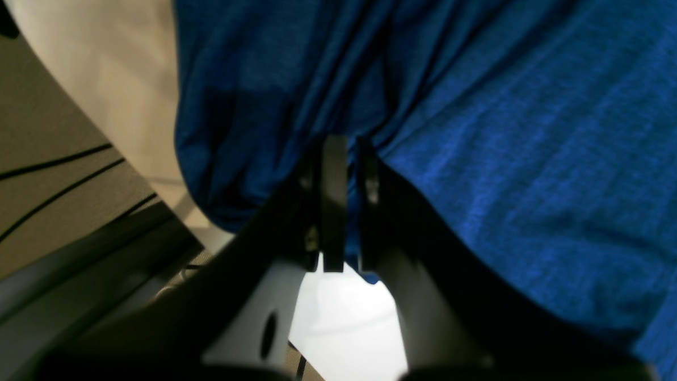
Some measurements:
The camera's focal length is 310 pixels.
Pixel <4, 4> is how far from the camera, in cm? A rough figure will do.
Close to 15 cm.
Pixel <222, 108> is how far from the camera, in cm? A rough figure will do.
Close to 14 cm.
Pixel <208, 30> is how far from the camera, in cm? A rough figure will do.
Close to 13 cm.
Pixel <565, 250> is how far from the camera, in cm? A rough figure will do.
Close to 16 cm.
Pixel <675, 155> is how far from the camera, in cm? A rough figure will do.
Close to 14 cm.
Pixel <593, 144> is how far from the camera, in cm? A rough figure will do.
Close to 15 cm.
